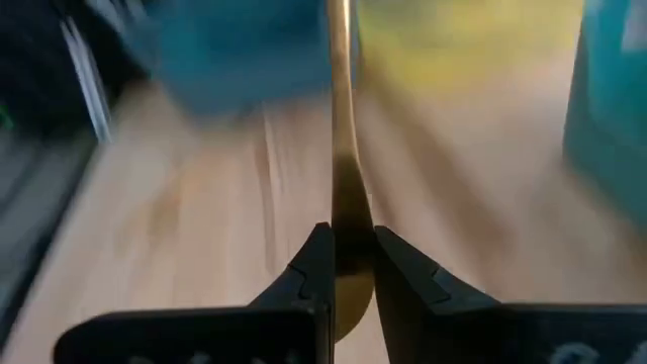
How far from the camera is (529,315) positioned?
3.6 centimetres

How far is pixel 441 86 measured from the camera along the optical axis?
1.212ft

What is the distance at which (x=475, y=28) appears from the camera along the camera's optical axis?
35.3 centimetres

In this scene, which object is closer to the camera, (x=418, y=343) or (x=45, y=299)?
(x=418, y=343)

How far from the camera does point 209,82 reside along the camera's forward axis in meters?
0.375

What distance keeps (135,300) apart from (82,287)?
2.44 inches

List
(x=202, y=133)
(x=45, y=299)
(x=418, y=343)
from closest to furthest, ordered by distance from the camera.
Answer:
(x=418, y=343)
(x=45, y=299)
(x=202, y=133)

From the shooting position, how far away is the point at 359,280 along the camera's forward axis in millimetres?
106

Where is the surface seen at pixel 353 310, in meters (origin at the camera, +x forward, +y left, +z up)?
(0.110, -0.008, -0.043)

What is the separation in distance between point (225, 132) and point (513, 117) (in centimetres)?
31.2

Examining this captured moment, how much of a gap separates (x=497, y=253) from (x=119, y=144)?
455mm

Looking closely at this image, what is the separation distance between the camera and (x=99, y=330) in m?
0.034

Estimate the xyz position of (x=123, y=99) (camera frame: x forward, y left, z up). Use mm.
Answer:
(517, 329, 130)

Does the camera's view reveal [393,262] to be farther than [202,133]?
No

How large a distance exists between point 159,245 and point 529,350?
31.7 cm

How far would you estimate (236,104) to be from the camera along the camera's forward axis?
1.338 feet

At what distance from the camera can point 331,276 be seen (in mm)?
71

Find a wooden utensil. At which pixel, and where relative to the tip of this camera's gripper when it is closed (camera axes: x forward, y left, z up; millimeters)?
(340, 152), offset (-10, 8, 27)
